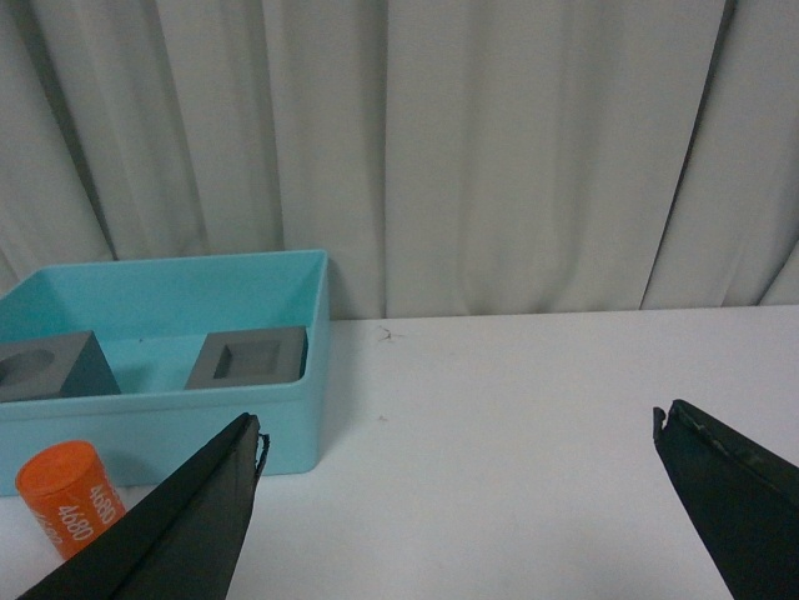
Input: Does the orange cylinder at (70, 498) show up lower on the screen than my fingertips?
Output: Yes.
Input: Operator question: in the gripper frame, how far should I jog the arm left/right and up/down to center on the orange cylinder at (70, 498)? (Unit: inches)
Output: 8.6 inches left, then 7.6 inches down.
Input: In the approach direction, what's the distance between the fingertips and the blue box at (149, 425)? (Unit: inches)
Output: 7.7 inches.
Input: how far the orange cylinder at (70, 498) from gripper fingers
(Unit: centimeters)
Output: 32.1 centimeters.
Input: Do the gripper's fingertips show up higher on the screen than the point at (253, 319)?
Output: No.
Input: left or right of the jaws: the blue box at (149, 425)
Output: Left.
